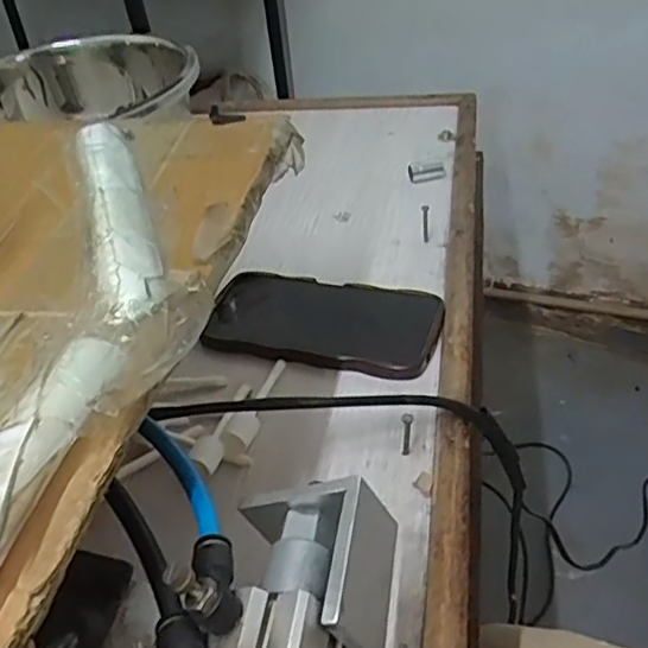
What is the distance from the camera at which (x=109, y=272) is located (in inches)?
10.80

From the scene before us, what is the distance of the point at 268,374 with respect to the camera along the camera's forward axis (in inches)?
18.18

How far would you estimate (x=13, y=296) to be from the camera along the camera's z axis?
0.300 meters

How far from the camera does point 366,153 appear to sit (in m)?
0.691

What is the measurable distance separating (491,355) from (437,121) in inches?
33.09

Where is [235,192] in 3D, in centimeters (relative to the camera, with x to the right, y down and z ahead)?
(-4.3, -6.4, 33.3)

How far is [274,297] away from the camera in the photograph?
514mm

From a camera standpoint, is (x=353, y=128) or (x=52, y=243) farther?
(x=353, y=128)

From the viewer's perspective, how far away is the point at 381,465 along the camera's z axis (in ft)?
1.284

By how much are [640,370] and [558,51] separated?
2.456 ft

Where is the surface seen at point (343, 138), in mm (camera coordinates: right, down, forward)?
(21, -198, 726)

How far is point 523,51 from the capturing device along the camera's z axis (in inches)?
40.50

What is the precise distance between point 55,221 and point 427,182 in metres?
0.382

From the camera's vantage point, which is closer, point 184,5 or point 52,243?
point 52,243

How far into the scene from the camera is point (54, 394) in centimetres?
22.6

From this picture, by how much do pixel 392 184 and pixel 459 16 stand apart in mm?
545

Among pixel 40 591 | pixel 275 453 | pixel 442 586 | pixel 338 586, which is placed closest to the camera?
pixel 40 591

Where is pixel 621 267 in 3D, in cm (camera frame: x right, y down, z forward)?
(61.4, -11.6, 140.6)

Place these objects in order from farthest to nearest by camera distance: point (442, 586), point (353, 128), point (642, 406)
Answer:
point (642, 406)
point (353, 128)
point (442, 586)

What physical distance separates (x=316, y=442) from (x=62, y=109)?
46.8 cm

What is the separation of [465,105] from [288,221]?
0.272 meters

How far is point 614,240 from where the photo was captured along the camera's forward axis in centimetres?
138.9

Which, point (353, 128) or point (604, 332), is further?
point (604, 332)
